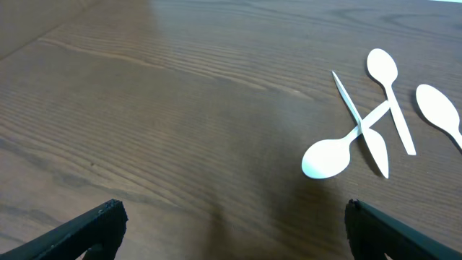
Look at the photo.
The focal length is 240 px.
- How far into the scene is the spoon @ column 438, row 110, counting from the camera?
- roughly 10.3 inches
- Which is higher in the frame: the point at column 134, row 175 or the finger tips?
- the point at column 134, row 175
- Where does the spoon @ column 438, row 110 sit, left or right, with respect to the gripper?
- right
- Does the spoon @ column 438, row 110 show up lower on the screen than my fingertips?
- no
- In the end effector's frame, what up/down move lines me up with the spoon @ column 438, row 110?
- down 0.9 inches
